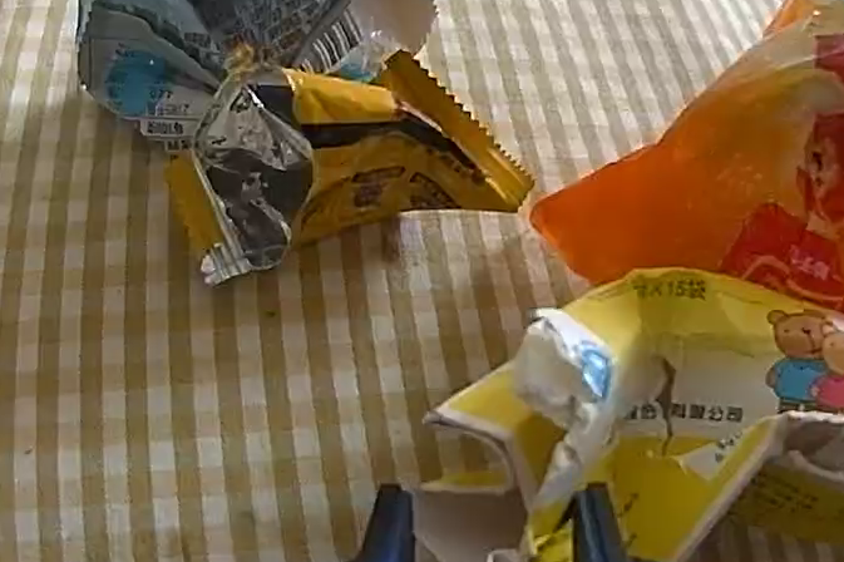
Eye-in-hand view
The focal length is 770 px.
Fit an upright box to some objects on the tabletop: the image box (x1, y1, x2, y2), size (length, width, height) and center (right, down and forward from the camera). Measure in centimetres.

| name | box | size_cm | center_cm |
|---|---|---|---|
| yellow snack wrapper | [167, 51, 533, 285] | [7.2, 4.4, 4.3] | [-1.6, -2.6, 16.7] |

